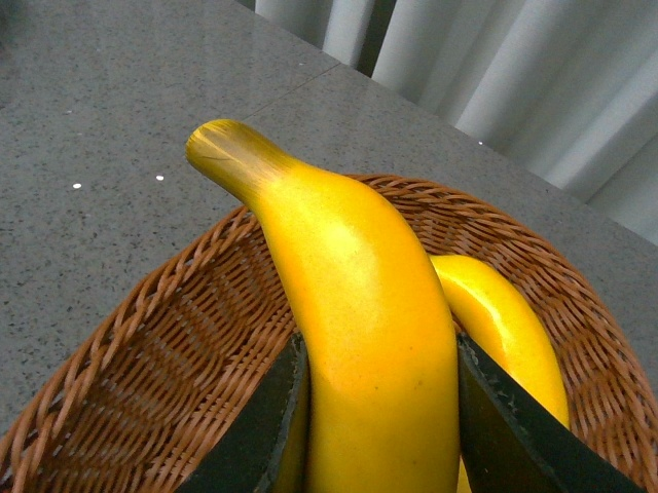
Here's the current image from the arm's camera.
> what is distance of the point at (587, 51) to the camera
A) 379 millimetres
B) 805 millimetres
A) 379 millimetres
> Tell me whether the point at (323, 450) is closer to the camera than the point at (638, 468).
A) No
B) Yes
B) Yes
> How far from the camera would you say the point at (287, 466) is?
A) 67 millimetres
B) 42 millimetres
A) 67 millimetres
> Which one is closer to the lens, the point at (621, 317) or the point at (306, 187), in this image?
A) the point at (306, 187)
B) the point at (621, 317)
A) the point at (306, 187)
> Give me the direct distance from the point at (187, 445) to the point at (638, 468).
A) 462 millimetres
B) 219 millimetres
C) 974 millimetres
B) 219 millimetres
